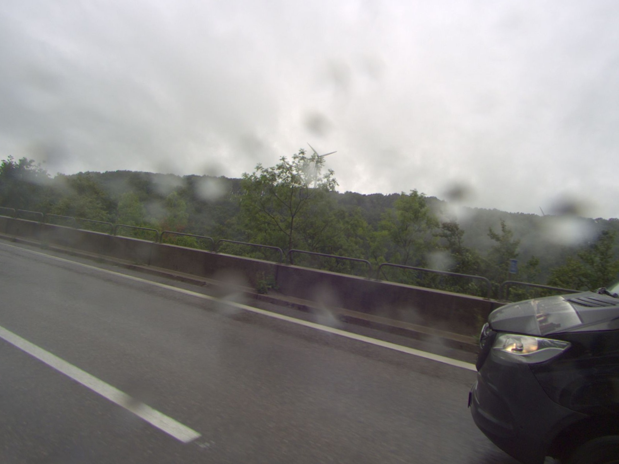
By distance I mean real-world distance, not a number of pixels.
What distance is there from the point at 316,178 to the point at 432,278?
6.53 meters

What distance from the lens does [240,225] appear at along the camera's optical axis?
54.9 ft

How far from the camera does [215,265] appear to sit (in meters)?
10.8

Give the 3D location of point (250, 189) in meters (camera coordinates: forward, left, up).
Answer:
(15.51, 2.36, 1.65)

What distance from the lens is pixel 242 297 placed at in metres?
9.06

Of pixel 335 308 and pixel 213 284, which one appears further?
pixel 213 284

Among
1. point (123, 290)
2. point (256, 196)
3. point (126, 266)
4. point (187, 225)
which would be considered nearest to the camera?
point (123, 290)

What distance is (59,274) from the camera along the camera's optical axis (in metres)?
9.31

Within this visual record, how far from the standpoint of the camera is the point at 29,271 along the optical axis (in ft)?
29.9

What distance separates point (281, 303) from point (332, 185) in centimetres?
894

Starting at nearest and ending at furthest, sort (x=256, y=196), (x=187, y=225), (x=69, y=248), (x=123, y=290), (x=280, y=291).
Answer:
(x=123, y=290), (x=280, y=291), (x=69, y=248), (x=256, y=196), (x=187, y=225)

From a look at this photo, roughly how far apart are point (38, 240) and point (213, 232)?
461 inches

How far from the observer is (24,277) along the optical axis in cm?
833

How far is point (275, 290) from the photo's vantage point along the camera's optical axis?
30.9 feet

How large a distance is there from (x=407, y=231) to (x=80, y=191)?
2720 cm

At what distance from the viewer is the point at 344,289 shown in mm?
8464

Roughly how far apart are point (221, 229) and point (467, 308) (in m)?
22.2

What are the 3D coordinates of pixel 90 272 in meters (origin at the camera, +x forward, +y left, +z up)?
(10.24, 5.69, -1.01)

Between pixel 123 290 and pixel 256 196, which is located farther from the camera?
pixel 256 196

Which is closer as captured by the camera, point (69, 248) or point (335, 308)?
point (335, 308)

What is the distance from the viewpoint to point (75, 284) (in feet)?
27.2

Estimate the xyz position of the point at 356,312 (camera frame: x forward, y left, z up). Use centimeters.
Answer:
(822, -104, -169)

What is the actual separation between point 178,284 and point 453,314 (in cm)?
675
